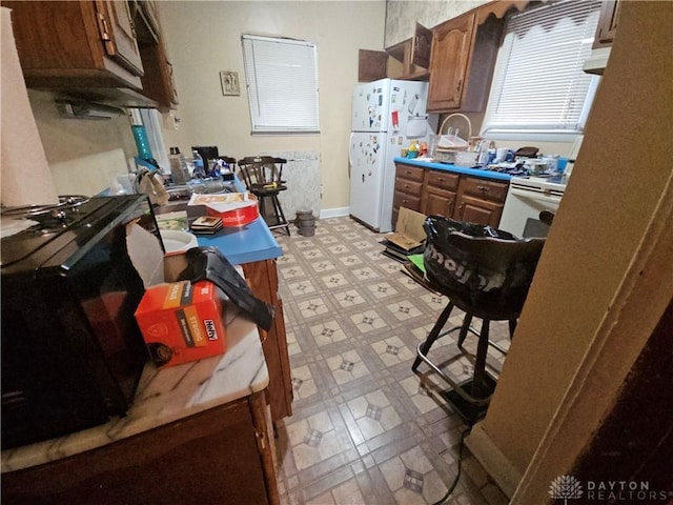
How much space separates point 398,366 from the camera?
4.80 ft

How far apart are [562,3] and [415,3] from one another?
143 cm

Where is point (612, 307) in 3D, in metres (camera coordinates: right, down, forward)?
(0.49, 0.10, 0.48)

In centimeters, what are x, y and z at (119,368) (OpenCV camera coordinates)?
(-32, 17, 40)

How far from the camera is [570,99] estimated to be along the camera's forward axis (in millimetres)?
2031

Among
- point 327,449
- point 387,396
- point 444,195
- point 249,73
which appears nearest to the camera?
point 327,449

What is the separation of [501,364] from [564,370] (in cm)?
80

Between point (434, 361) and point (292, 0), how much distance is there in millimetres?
3642

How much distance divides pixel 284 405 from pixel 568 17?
308cm

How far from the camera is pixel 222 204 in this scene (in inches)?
43.1

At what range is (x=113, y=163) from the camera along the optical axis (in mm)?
1520

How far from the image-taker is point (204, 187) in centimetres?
173

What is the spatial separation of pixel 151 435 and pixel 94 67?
86 cm

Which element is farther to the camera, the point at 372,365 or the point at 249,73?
the point at 249,73

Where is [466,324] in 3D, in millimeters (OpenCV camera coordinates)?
(663, 368, 1396)

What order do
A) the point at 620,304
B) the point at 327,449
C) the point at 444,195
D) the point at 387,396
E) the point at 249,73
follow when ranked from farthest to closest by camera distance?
the point at 249,73 → the point at 444,195 → the point at 387,396 → the point at 327,449 → the point at 620,304

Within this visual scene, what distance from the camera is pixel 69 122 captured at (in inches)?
42.9

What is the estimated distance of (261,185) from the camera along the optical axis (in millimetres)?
2984

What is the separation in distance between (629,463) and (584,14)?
2693 millimetres

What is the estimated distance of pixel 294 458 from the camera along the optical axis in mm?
1065

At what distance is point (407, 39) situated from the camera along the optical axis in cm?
302

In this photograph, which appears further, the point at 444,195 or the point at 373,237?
the point at 373,237
